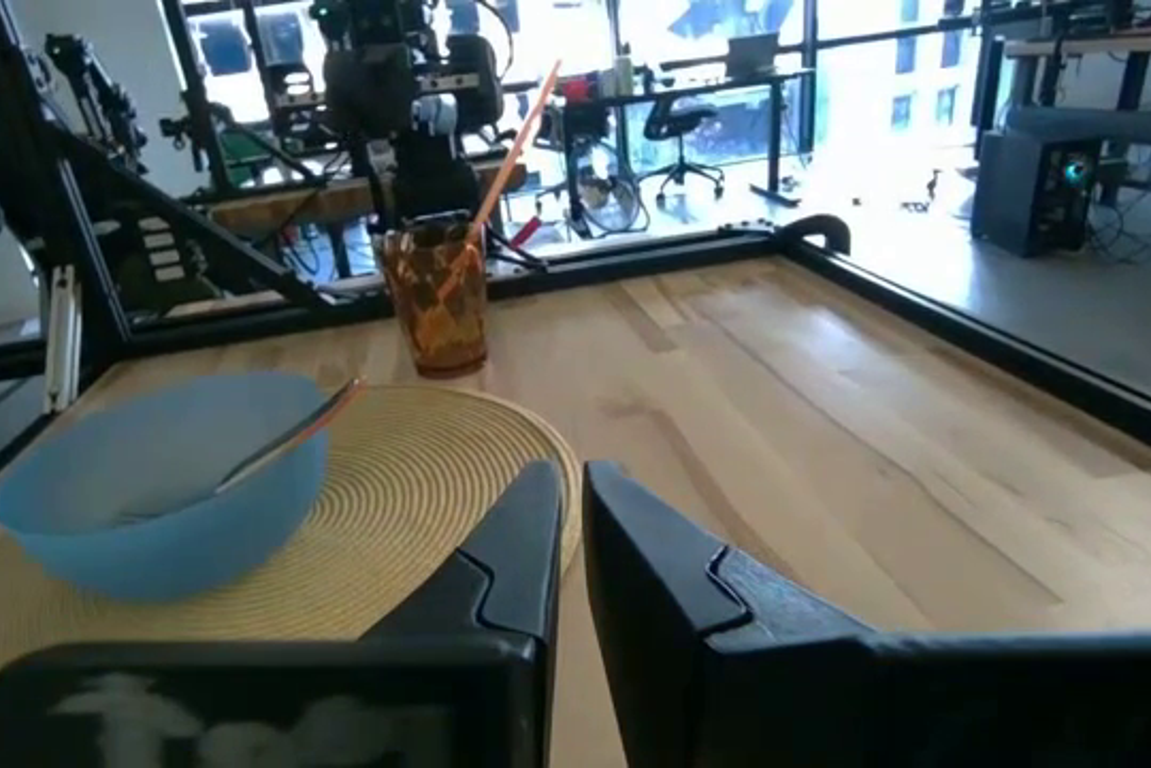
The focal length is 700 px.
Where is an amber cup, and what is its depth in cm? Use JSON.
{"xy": [427, 254], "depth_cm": 52.6}
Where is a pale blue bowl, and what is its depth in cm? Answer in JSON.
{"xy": [143, 457], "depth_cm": 42.7}
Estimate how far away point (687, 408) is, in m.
0.475
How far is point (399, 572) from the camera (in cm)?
35.2
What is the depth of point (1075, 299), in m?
2.537
